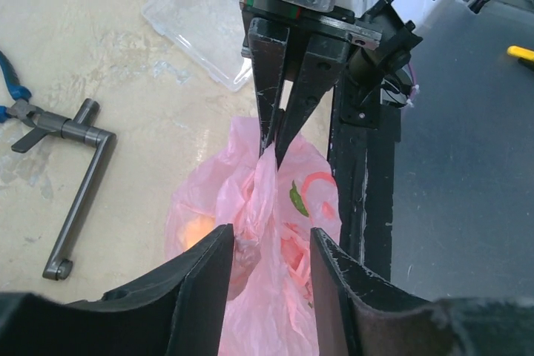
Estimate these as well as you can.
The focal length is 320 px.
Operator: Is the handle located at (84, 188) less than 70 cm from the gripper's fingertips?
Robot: Yes
